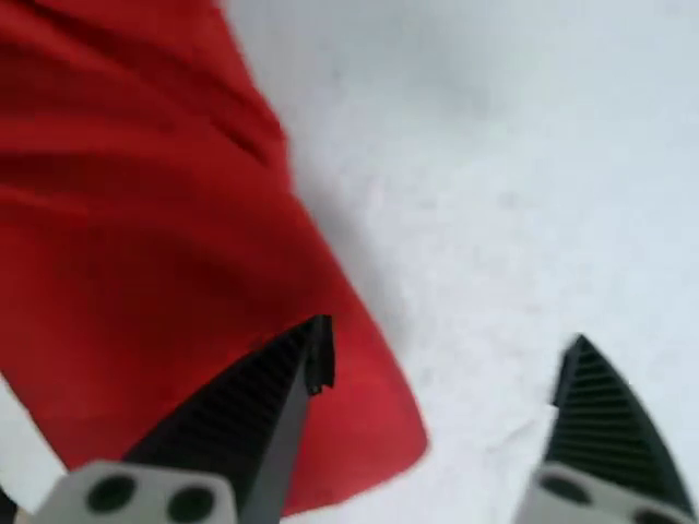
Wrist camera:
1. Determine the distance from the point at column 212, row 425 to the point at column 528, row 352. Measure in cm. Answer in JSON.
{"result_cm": 14.0}
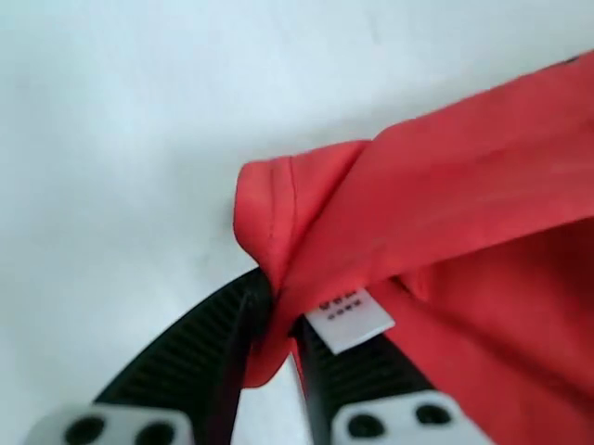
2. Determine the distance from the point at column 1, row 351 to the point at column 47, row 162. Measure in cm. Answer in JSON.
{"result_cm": 10.9}
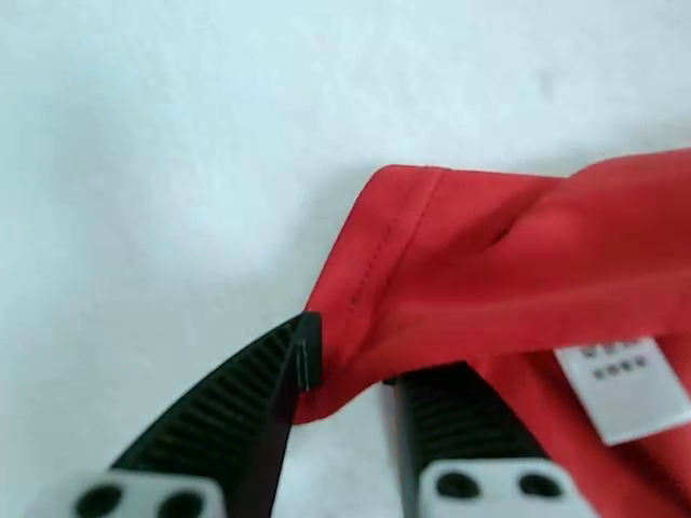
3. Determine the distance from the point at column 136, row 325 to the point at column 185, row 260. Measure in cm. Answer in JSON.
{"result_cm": 3.1}
